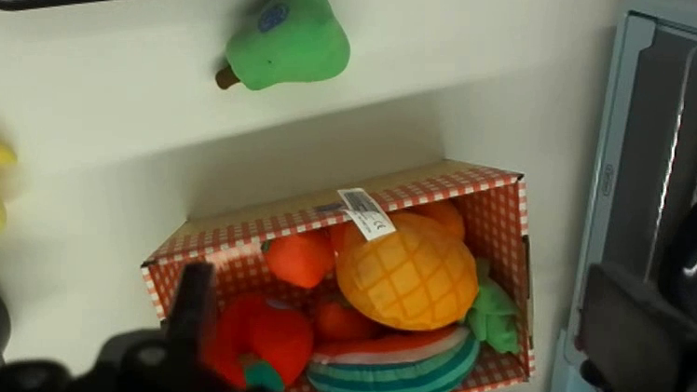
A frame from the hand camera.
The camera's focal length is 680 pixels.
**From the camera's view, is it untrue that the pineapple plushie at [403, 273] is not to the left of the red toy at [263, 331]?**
no

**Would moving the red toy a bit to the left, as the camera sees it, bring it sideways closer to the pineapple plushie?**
no

